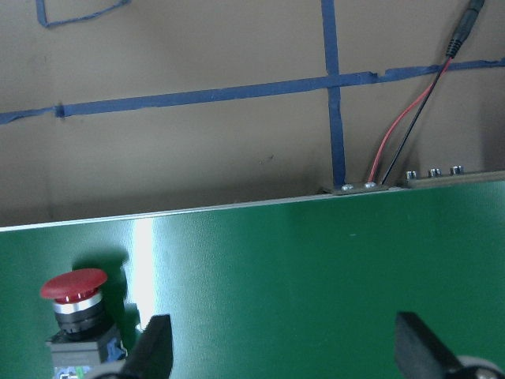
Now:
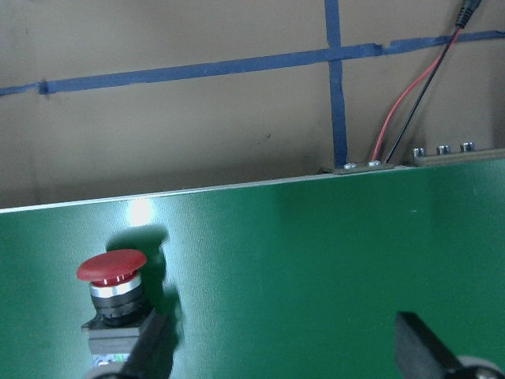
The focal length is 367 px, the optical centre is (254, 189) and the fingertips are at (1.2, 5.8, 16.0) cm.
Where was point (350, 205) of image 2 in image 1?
[348, 223]
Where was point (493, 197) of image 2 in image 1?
[482, 216]
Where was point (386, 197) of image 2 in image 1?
[381, 216]
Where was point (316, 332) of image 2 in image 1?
[316, 338]
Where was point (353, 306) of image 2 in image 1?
[354, 313]
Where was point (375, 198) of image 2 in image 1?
[371, 217]
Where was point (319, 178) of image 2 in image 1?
[319, 199]
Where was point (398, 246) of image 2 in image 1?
[394, 260]
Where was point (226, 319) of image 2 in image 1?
[224, 326]
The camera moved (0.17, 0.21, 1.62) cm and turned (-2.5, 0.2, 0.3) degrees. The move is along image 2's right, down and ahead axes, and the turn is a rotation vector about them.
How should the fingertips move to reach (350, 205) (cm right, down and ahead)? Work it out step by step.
In image 1: (348, 223)
Lens distortion: small
Without the rotation = (348, 223) rotated by (2.5, -0.2, -0.3) degrees = (346, 206)
Shift in x = 346 - 350 = -4 px, too small to triangulate
Estimated depth ≈ 22.1 cm
Right of the camera = (x - centre x) * depth / focal length = (350 - 254) * 22.1 / 367 = 5.8 cm
Down from the camera = (y - centre y) * depth / focal length = (205 - 189) * 22.1 / 367 = 1.0 cm
From the fingertips = (right, down, depth) - fingertips = (5.8, 1.0, 22.1) - (1.2, 5.8, 16.0) = (4.6, -4.8, 6.1) cm
Between the fingers? no
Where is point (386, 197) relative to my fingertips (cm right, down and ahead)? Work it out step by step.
In image 1: (381, 216)
Lens distortion: small
Without the rotation = (381, 216) rotated by (2.5, -0.2, -0.3) degrees = (379, 199)
Shift in x = 379 - 386 = -7 px, too small to triangulate
Estimated depth ≈ 21.8 cm
Right of the camera = (x - centre x) * depth / focal length = (386 - 254) * 21.8 / 367 = 7.8 cm
Down from the camera = (y - centre y) * depth / focal length = (197 - 189) * 21.8 / 367 = 0.5 cm
From the fingertips = (right, down, depth) - fingertips = (7.8, 0.5, 21.8) - (1.2, 5.8, 16.0) = (6.6, -5.3, 5.8) cm
Between the fingers? no
